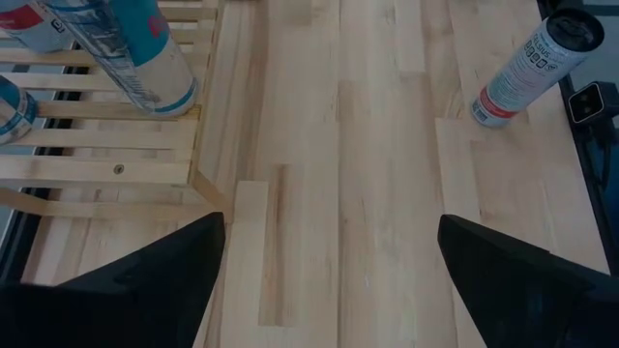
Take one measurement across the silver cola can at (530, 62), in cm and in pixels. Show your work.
Physical size ≈ 5.2 cm
Edges: (519, 49), (550, 85)
Apparent size = √((550 − 519)² + (85 − 49)²) = 48 px
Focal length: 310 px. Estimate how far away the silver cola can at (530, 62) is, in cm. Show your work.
Distance from the camera = focal length × physical size / apparent size = 310 × 5.2 / 48 = 33.6 cm
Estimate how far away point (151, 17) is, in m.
0.187
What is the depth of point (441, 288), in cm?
37.2
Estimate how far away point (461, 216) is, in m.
0.403
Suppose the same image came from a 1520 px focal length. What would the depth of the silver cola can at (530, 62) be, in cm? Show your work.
Distance from the camera = focal length × physical size / apparent size = 1520 × 5.2 / 48 = 164.7 cm
